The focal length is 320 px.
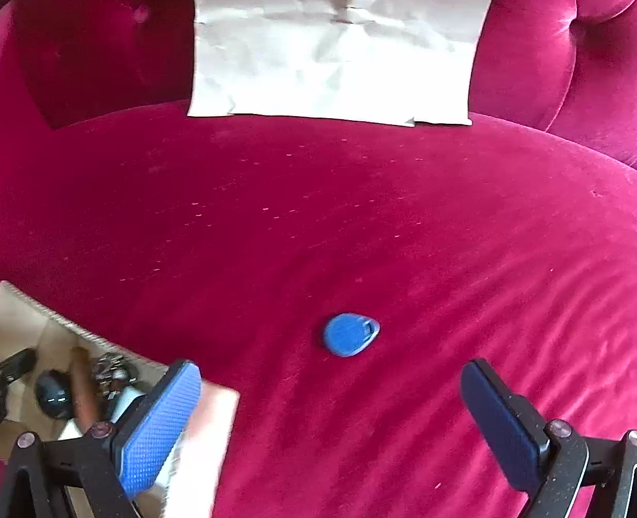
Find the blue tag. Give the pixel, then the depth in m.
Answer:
[350, 334], 0.196 m

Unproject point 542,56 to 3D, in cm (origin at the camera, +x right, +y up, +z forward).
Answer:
(25.0, 23.6, 23.5)

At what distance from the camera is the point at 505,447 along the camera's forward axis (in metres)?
0.068

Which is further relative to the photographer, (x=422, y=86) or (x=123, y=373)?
(x=422, y=86)

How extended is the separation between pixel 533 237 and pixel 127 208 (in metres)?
0.369

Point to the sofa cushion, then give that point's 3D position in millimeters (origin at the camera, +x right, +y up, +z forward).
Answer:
[441, 221], at (97, 31, 235)

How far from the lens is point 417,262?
22.0 centimetres

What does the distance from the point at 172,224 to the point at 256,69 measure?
192mm

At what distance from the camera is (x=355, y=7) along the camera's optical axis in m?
0.243

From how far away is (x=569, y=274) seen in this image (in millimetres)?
206

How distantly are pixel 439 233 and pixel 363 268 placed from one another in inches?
2.66

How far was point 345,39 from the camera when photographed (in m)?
0.272

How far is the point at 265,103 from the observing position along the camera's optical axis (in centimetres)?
30.6

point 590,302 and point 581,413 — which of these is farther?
point 590,302

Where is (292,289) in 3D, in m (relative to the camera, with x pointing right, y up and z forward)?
(-0.018, -0.021, 0.217)

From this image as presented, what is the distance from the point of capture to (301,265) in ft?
0.736

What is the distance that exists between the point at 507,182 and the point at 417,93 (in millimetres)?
133

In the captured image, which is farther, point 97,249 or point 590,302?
point 97,249

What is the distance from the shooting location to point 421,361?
18.9 cm
